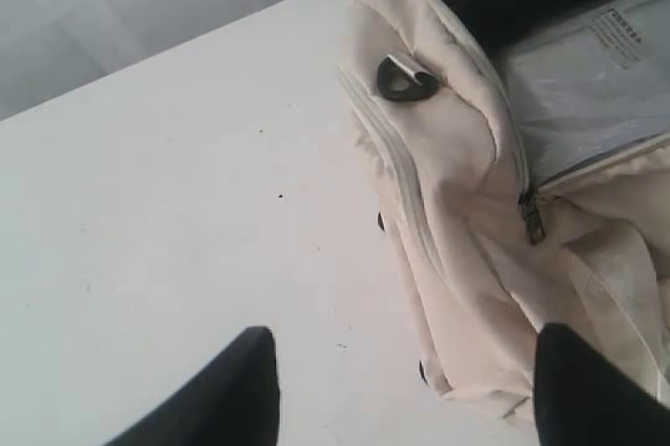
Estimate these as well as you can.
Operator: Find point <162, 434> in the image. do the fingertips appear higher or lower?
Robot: higher
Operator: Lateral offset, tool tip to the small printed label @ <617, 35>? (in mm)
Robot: right by 160 mm
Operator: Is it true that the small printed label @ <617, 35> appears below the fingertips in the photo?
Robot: no
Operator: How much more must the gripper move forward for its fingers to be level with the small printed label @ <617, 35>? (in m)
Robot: 0.36 m
